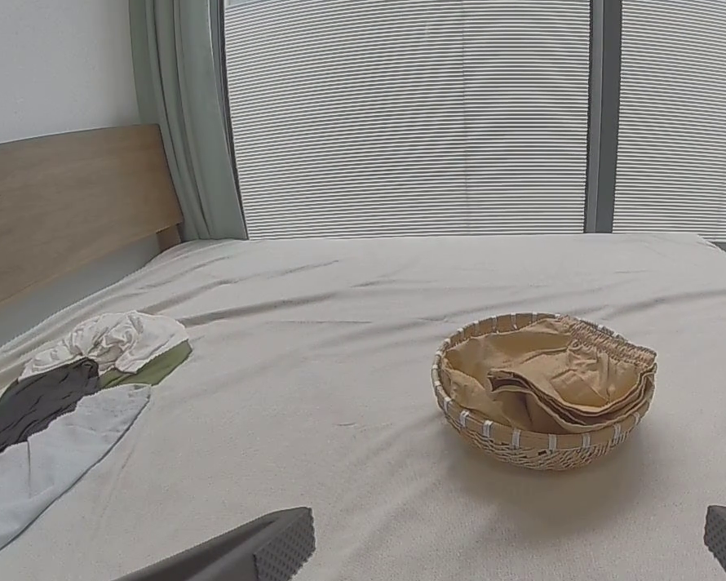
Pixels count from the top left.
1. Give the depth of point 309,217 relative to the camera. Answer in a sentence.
The camera sees point 309,217 at a depth of 167.0cm.
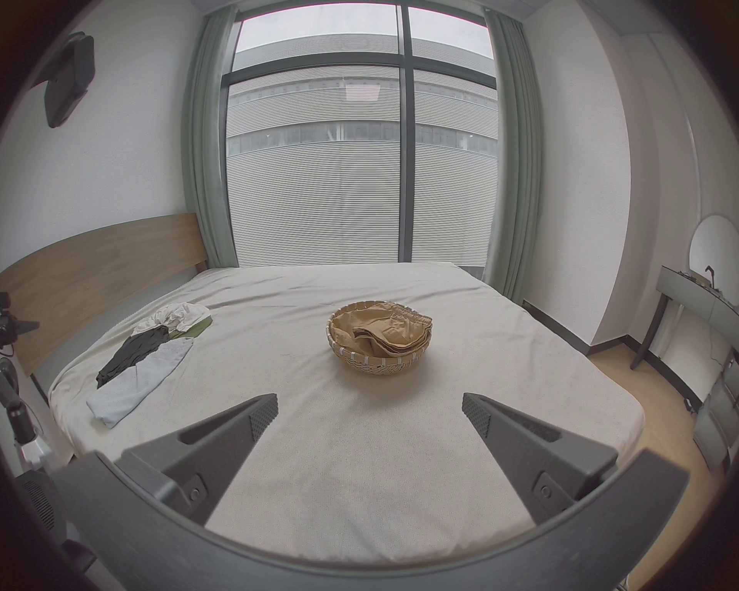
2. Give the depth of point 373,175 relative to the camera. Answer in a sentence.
The camera sees point 373,175 at a depth of 135.6cm.
